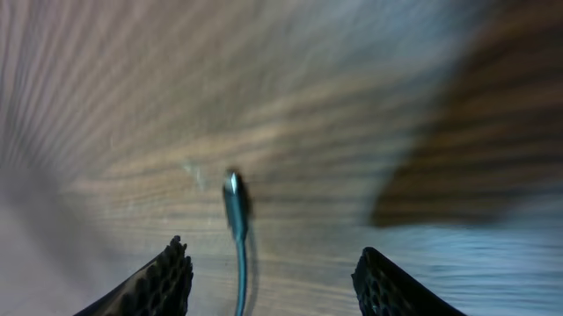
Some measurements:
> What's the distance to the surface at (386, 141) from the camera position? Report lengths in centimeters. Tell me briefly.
The distance between the lens and the surface at (386, 141) is 8.7 cm.
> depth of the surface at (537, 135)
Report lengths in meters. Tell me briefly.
The z-distance from the camera to the surface at (537, 135) is 0.068 m.
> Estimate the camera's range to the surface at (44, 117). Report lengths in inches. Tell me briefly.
The surface at (44, 117) appears at a camera distance of 7.7 in.
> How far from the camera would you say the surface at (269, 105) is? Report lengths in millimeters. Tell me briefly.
The surface at (269, 105) sits 101 mm from the camera.
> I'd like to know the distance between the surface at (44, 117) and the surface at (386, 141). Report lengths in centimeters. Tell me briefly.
The straight-line distance between the surface at (44, 117) and the surface at (386, 141) is 22.4 cm.
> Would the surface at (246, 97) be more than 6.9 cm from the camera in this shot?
yes
